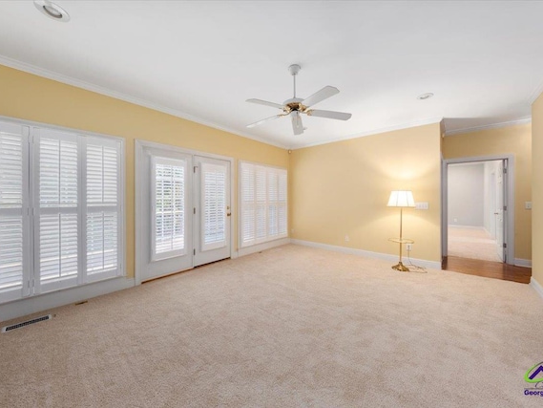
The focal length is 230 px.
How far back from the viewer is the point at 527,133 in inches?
168

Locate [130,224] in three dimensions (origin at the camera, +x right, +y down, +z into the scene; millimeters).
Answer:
(-2031, 287, 3268)

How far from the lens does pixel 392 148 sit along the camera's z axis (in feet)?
15.2

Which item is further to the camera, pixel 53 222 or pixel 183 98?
pixel 183 98

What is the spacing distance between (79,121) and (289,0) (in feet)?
9.29

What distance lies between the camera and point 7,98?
7.87 ft

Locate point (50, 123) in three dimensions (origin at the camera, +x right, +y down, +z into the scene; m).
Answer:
(-2.58, -0.93, 2.64)

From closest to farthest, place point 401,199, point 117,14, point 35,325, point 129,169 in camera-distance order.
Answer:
point 117,14 < point 35,325 < point 129,169 < point 401,199

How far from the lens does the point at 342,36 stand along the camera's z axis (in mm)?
2074

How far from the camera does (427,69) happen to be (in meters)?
2.61

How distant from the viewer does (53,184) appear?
261 centimetres

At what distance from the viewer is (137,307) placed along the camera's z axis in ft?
8.82

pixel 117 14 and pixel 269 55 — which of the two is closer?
pixel 117 14

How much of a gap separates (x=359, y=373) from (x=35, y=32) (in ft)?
12.9

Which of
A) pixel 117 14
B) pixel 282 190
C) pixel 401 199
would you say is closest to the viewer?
pixel 117 14

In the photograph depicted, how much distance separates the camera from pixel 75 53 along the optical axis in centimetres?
234

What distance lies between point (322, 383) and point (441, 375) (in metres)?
0.87

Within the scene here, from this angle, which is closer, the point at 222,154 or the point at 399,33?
the point at 399,33

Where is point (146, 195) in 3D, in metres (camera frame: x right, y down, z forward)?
(-1.90, -0.13, 3.45)

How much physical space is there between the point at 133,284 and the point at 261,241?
281cm

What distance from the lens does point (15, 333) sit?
213 centimetres

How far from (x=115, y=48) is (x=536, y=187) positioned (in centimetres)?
535

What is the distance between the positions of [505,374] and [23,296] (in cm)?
443
